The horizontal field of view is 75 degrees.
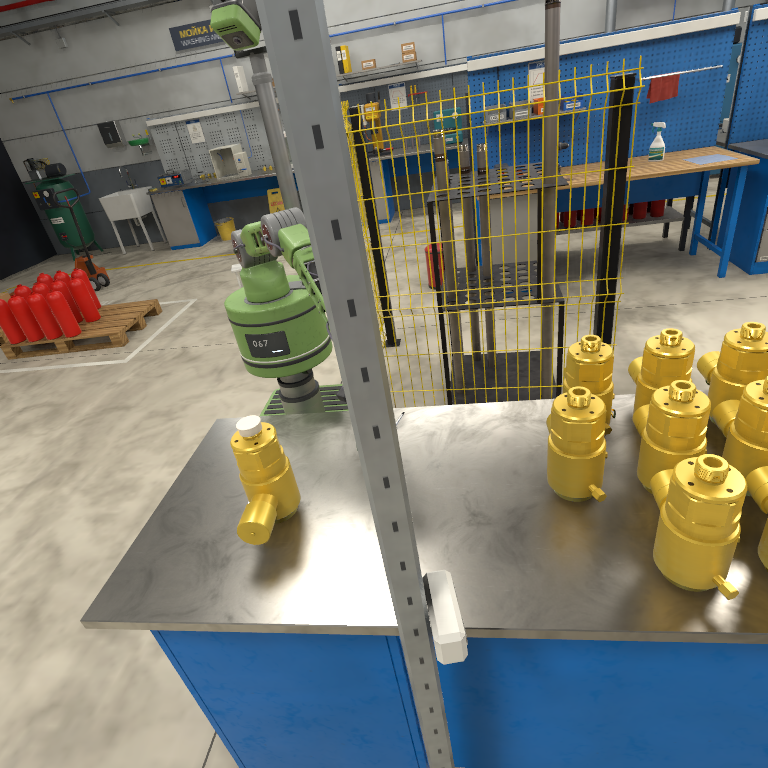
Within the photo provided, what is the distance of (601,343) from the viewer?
119.4 cm

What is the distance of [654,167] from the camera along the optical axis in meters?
3.69

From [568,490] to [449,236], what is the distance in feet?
5.41

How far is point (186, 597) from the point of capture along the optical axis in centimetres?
102.5

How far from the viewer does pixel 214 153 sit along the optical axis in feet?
23.09

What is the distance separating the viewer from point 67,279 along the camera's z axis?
504.6cm

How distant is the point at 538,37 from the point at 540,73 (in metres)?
3.21

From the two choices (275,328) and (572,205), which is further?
(572,205)

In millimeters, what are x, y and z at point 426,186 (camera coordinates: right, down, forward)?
(626, -2909, 7394)

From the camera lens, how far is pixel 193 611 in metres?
0.99

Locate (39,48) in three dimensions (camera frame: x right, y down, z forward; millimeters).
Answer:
(-4825, -4699, 7030)

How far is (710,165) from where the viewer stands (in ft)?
11.41

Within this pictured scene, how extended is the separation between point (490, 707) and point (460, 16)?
7442 millimetres

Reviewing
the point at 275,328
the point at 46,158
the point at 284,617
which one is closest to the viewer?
the point at 284,617

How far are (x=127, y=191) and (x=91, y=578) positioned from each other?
7.31 metres

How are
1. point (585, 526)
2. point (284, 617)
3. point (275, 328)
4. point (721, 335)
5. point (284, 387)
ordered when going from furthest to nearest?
point (721, 335)
point (284, 387)
point (275, 328)
point (585, 526)
point (284, 617)

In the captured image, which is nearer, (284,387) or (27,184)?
(284,387)

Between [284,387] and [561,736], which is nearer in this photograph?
[561,736]

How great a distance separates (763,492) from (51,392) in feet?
14.87

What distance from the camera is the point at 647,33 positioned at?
3.64 meters

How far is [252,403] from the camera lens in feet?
11.03

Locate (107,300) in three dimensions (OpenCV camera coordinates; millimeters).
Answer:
(-3259, -984, 5917)

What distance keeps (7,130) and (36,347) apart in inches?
198.85
